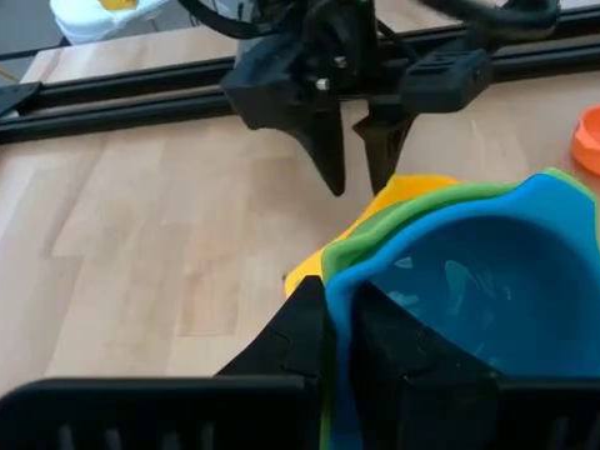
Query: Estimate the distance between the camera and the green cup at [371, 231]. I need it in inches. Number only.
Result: 3.7
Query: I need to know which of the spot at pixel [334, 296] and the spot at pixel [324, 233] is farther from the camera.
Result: spot at pixel [324, 233]
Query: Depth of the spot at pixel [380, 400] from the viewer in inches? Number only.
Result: 2.8
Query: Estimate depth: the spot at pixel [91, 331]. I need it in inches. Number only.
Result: 11.9
